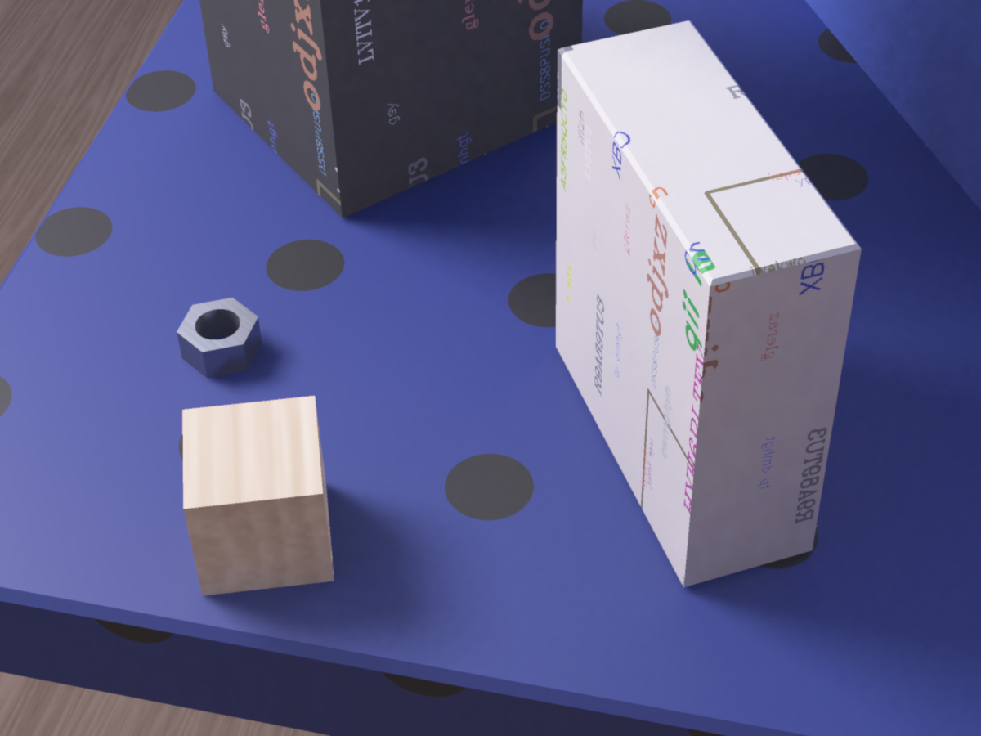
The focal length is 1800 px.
**Question:** How far is the nut seen at (215, 325) from the block seen at (256, 495)? (in inches) No need to be exact. Just the number.
**Answer:** 3

**Question:** What's the camera depth reading for the nut seen at (215, 325)? (in inches) No need to be exact. Just the number.
**Answer:** 16

**Question:** Let me know the depth of the box seen at (697, 298). (in inches) No need to be exact. Just the number.
**Answer:** 12

**Question:** Depth to the point at (852, 601), please. (in inches) No need to be exact. Just the number.
**Answer:** 14

**Question:** Estimate how far from the lens the block seen at (256, 495) is. (in inches) No need to be exact. Just the number.
**Answer:** 14

**Question:** Which is closer: the point at (811, 557), the point at (808, 163)?
**Answer:** point at (811, 557)

